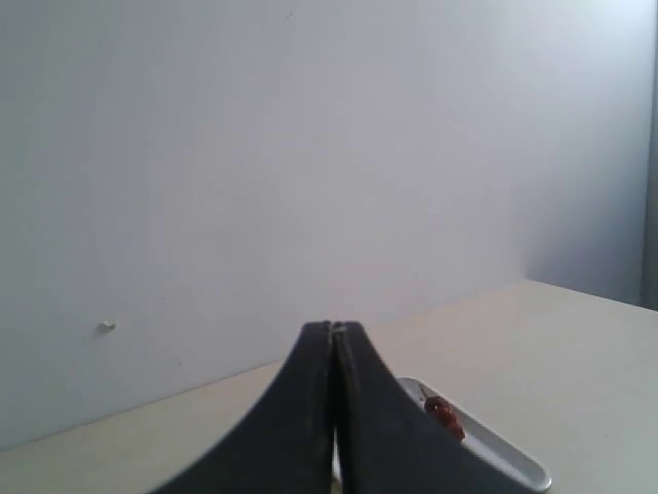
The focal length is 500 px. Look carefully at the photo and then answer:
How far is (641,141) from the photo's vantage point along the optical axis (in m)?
1.17

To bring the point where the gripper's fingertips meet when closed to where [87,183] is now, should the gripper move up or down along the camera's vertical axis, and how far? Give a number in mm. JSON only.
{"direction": "up", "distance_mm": 78}

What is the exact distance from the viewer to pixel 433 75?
2.729 ft

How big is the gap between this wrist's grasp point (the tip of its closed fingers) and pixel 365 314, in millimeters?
743

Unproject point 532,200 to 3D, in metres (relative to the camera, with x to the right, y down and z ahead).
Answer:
(0.411, -0.047, 1.020)

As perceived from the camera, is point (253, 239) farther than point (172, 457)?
Yes

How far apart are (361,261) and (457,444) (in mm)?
757

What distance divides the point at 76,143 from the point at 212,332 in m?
0.30

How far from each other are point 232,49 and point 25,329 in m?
0.42

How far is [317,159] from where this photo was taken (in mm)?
746

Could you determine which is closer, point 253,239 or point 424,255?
point 253,239

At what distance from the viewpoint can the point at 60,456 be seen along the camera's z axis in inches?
22.75

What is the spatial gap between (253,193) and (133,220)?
6.32 inches

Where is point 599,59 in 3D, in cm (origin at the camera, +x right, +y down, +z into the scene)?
(55.3, -33.3, 103.6)

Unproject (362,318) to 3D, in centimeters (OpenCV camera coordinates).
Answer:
(5.9, 15.9, 84.9)

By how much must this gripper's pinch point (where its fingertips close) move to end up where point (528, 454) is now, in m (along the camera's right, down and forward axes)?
(0.208, 0.207, 0.412)

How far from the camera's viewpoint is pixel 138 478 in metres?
0.53

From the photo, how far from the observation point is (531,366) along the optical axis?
2.334 ft

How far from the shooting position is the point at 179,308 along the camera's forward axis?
26.42 inches

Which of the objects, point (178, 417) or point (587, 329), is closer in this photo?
point (178, 417)

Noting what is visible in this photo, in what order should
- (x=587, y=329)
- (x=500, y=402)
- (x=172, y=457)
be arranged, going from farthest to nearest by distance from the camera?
(x=587, y=329) > (x=500, y=402) > (x=172, y=457)

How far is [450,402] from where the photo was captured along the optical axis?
624mm

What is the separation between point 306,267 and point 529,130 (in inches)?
20.77

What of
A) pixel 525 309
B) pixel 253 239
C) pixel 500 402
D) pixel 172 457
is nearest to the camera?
pixel 172 457

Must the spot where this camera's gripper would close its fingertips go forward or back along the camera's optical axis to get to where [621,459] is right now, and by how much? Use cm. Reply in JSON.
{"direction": "forward", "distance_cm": 40.1}

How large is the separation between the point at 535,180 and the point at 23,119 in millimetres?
874

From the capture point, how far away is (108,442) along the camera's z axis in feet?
1.97
